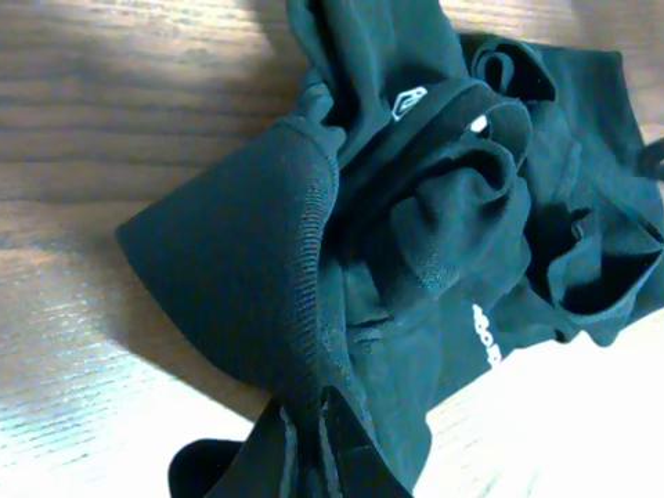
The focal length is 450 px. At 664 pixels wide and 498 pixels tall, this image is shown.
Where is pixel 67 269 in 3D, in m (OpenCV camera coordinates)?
(-0.103, 0.008, 0.169)

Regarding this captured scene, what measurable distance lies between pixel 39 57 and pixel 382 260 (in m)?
0.160

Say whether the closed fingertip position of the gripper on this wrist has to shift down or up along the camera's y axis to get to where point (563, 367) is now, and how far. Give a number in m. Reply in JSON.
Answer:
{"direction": "down", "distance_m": 0.049}

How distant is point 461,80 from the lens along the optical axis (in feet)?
0.706

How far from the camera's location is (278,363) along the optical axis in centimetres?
9.2

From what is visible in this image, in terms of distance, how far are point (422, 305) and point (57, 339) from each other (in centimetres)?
14.8

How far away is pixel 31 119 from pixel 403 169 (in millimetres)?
154

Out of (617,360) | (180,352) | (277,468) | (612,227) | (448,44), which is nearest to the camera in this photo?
(277,468)

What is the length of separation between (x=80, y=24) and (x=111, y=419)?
6.31 inches

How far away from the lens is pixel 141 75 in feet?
0.616

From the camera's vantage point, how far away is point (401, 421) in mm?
229

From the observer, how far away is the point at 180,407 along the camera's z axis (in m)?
0.187

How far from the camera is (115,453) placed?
174mm

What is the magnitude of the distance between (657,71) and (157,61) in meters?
0.444

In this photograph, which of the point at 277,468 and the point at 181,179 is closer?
the point at 277,468

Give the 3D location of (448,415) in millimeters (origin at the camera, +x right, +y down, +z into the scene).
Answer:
(68, 97, 264)

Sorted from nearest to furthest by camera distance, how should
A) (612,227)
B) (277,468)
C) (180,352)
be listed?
(277,468) < (180,352) < (612,227)

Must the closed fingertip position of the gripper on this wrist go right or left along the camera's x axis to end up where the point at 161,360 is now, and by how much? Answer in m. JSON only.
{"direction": "left", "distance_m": 0.066}

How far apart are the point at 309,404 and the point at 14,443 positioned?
14.0cm

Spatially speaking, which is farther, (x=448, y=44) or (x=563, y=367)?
(x=563, y=367)

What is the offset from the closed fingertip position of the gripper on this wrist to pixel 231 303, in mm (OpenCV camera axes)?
(-18, -21, 10)

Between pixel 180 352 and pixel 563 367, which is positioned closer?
pixel 180 352

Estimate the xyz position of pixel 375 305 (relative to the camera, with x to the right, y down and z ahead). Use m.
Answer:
(0.019, 0.025, 0.203)

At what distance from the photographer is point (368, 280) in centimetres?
20.3

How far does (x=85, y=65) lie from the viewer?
0.579ft

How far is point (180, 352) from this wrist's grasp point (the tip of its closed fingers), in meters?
0.112

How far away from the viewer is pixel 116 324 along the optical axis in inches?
6.96
